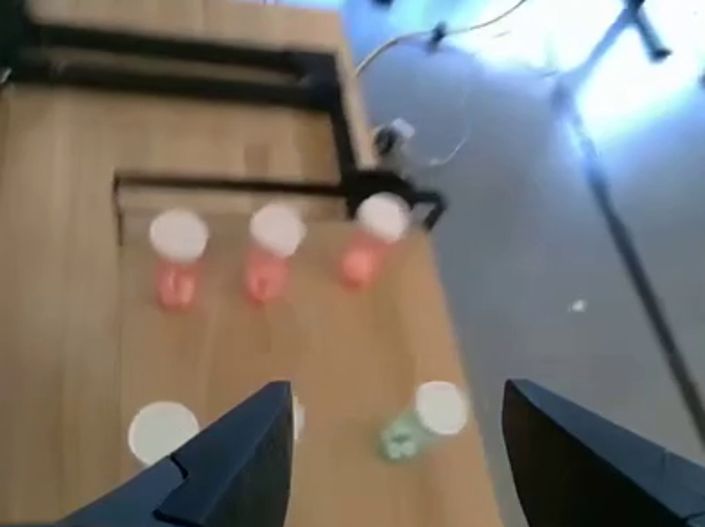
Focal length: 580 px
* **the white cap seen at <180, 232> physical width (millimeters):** 27
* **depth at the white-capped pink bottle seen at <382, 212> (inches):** 12.6
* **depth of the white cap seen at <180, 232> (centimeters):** 27.7
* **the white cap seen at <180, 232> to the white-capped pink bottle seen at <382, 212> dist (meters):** 0.109
